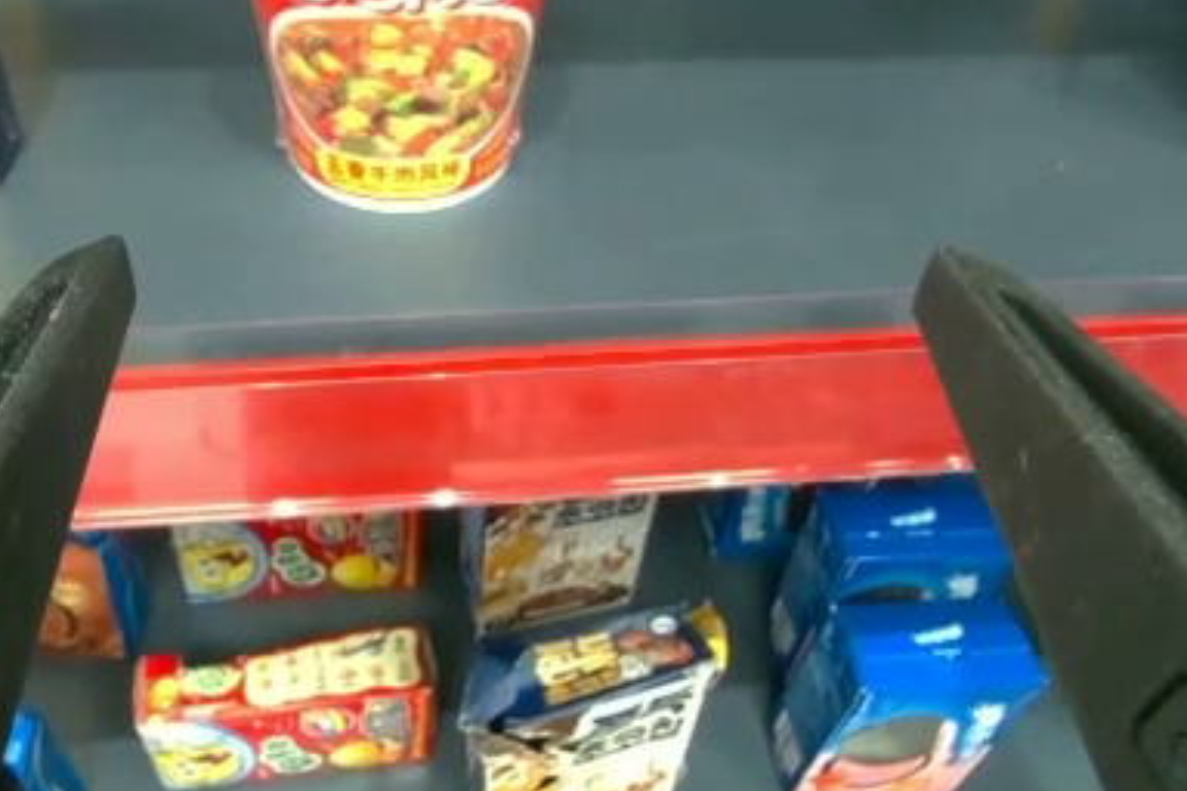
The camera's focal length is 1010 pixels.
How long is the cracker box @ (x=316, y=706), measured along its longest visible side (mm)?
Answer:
Around 147 millimetres, longest side.
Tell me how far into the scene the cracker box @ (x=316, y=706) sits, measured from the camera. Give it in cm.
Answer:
Roughly 50 centimetres from the viewpoint.
